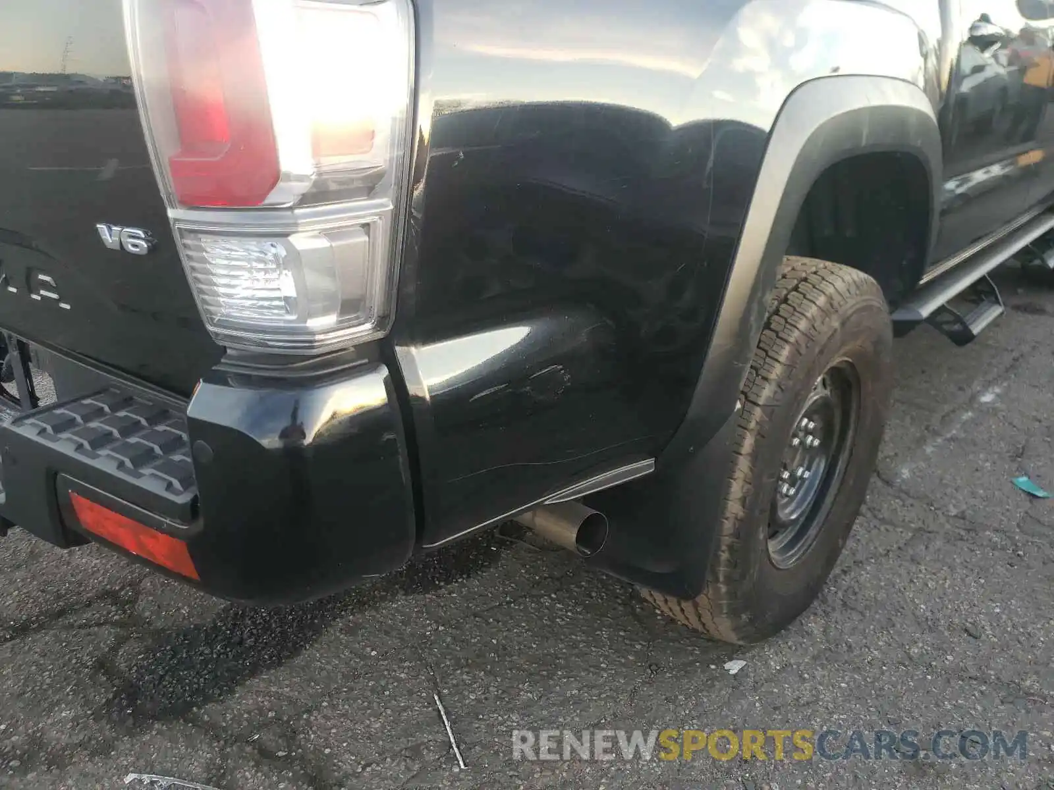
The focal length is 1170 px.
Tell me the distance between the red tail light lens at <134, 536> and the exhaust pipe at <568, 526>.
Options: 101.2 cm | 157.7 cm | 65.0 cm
65.0 cm
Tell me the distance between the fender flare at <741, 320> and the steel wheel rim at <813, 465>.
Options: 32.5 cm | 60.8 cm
60.8 cm
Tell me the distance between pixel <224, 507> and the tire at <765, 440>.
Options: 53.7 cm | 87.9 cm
87.9 cm
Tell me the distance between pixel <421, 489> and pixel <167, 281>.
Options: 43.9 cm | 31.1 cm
43.9 cm
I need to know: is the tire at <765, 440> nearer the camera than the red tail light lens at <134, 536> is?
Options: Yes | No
No
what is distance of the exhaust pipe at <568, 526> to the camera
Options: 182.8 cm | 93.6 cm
182.8 cm
